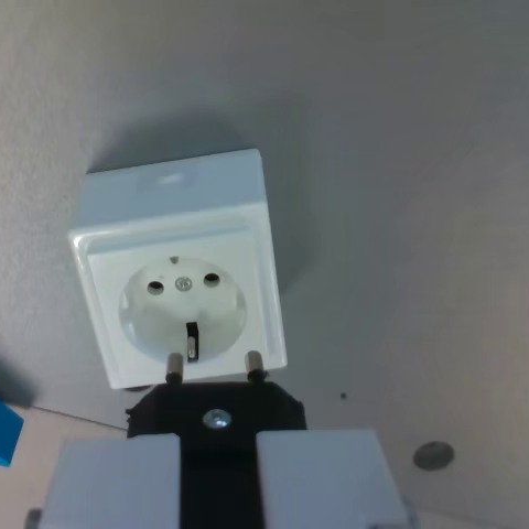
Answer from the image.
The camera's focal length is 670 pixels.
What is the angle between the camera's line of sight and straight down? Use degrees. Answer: 29
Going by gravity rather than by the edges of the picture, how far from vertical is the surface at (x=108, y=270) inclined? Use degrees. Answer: 88
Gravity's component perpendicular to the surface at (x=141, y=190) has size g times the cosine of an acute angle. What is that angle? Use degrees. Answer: 88
